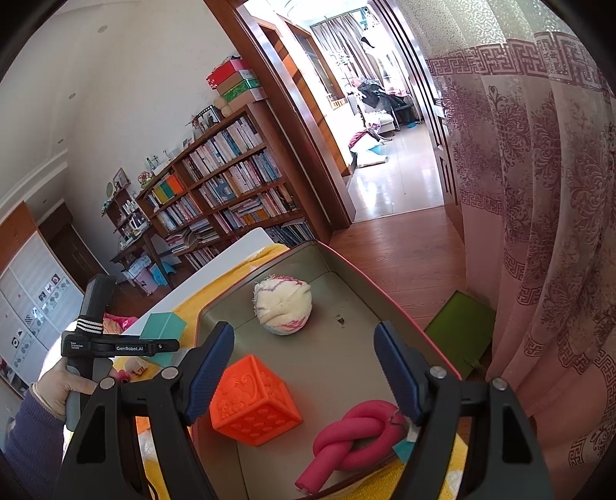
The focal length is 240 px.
whether point (x=496, y=166) is farther from the viewer than point (x=139, y=115)

no

Seen from the camera, which is farther off, point (x=156, y=347) or point (x=352, y=137)?

point (x=352, y=137)

Is point (x=268, y=325) farther from the camera than point (x=323, y=62), or is it the other way around?

point (x=323, y=62)

Distance of point (x=303, y=357) from the lens?

8.8 inches

Taking depth into account, what's the distance between point (x=268, y=325) and point (x=139, y=115)?

93.4 inches

